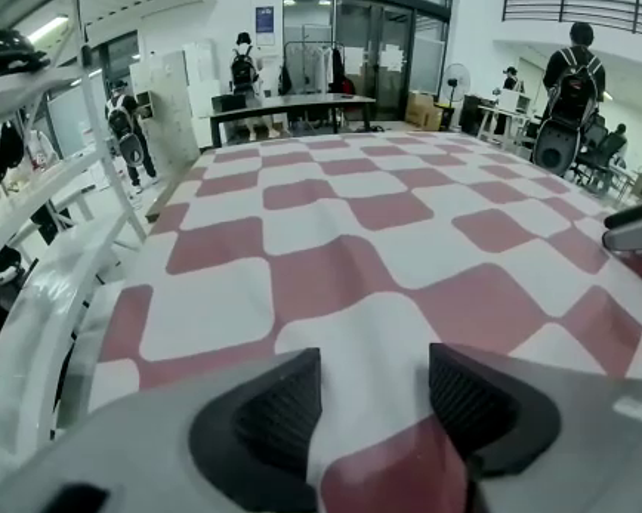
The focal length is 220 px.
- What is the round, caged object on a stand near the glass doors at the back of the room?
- It is an electric fan.
- Estimate how far from the lens the cloth @ x=335, y=223 is.
- 20.3 centimetres.
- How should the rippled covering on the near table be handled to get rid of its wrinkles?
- Pull it gently flat from the edges.
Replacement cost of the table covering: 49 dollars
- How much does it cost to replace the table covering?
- 49 dollars
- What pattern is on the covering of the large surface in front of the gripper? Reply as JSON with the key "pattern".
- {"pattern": "checkered"}
